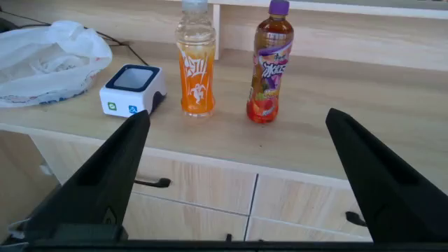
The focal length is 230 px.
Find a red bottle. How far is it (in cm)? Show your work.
Pixel: (269, 66)
Edge pixels: (254, 59), (286, 63)
Apparent span = sqrt((286 - 254)^2 + (63 - 59)^2) = 32 px
Actual span ≈ 5.4 cm
Distance from the camera = focal length * actual span / apparent span = 230 * 5.4 / 32 = 38.8 cm
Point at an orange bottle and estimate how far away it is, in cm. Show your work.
Pixel: (195, 63)
Edge pixels: (179, 58), (214, 58)
Apparent span = 214 - 179 = 35 px
Actual span ≈ 6.0 cm
Distance from the camera = focal length * actual span / apparent span = 230 * 6.0 / 35 = 39.4 cm
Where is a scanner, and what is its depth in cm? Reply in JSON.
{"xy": [132, 88], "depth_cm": 44.1}
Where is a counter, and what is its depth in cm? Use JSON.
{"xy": [308, 134], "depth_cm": 43.9}
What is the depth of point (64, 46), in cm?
56.0
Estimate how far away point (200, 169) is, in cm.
40.9
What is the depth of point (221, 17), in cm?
67.8
